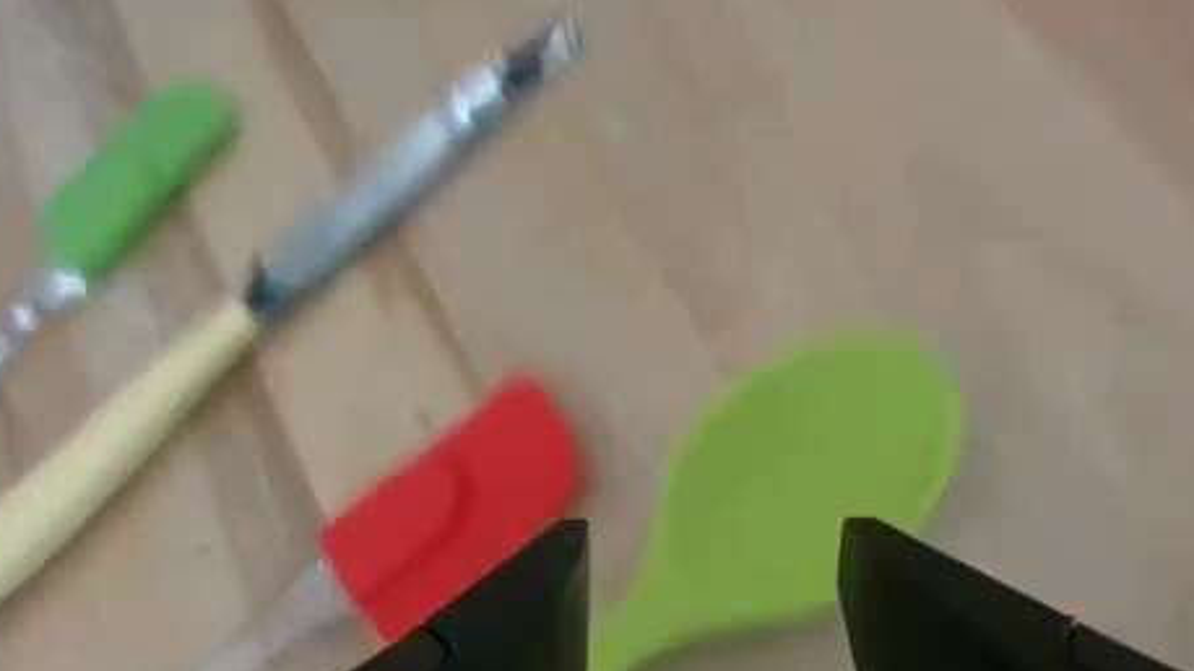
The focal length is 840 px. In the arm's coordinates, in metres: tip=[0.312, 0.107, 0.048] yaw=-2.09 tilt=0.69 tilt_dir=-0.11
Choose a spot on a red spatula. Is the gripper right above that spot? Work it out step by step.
Red spatula: at (456, 508)
Where the gripper would land: (763, 565)
Gap right in the picture ~ -0.063 m
Gap up in the picture ~ 0.014 m
Picture right, in the arm's axes = (cos(yaw), sin(yaw)) = (cos(-2.09), sin(-2.09)) = (-0.496, -0.868)
Picture up, in the arm's axes = (-sin(yaw), cos(yaw)) = (0.868, -0.496)
Move = gap right * picture right + gap up * picture up = -0.063 * (-0.496, -0.868) + 0.014 * (0.868, -0.496) = (0.043, 0.048) m
New position = tip + move = (0.312, 0.107) + (0.043, 0.048) = (0.355, 0.155) m
Length of the move = sqrt(0.043**2 + 0.048**2) = 0.064 m
Lined up (within 0.02 m)? 0.064 >= 0.02, so no
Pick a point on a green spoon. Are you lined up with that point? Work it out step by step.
Green spoon: at (797, 479)
Where the gripper would land: (763, 565)
Gap right in the picture ~ 0.007 m
Gap up in the picture ~ 0.016 m
Picture right, in the arm's axes = (cos(yaw), sin(yaw)) = (cos(-2.09), sin(-2.09)) = (-0.496, -0.868)
Picture up, in the arm's axes = (-sin(yaw), cos(yaw)) = (0.868, -0.496)
Move = gap right * picture right + gap up * picture up = 0.007 * (-0.496, -0.868) + 0.016 * (0.868, -0.496) = (0.010, -0.014) m
New position = tip + move = (0.312, 0.107) + (0.010, -0.014) = (0.322, 0.093) m
Length of the move = sqrt(0.010**2 + (-0.014)**2) = 0.017 m
Lined up (within 0.02 m)? 0.017 < 0.02, so yes
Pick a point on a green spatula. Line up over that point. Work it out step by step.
Green spatula: at (123, 175)
Where the gripper would land: (763, 565)
Gap right in the picture ~ -0.176 m
Gap up in the picture ~ 0.111 m
Picture right, in the arm's axes = (cos(yaw), sin(yaw)) = (cos(-2.09), sin(-2.09)) = (-0.496, -0.868)
Picture up, in the arm's axes = (-sin(yaw), cos(yaw)) = (0.868, -0.496)
Move = gap right * picture right + gap up * picture up = -0.176 * (-0.496, -0.868) + 0.111 * (0.868, -0.496) = (0.184, 0.098) m
New position = tip + move = (0.312, 0.107) + (0.184, 0.098) = (0.496, 0.205) m
Length of the move = sqrt(0.184**2 + 0.098**2) = 0.208 m
Lined up already (within 0.02 m)? 0.208 >= 0.02, so no
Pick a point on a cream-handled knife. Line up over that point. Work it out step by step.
Cream-handled knife: at (81, 466)
Where the gripper would land: (763, 565)
Gap right in the picture ~ -0.164 m
Gap up in the picture ~ 0.026 m
Picture right, in the arm's axes = (cos(yaw), sin(yaw)) = (cos(-2.09), sin(-2.09)) = (-0.496, -0.868)
Picture up, in the arm's axes = (-sin(yaw), cos(yaw)) = (0.868, -0.496)
Move = gap right * picture right + gap up * picture up = -0.164 * (-0.496, -0.868) + 0.026 * (0.868, -0.496) = (0.104, 0.129) m
New position = tip + move = (0.312, 0.107) + (0.104, 0.129) = (0.416, 0.236) m
Length of the move = sqrt(0.104**2 + 0.129**2) = 0.166 m
Lined up already (within 0.02 m)? 0.166 >= 0.02, so no
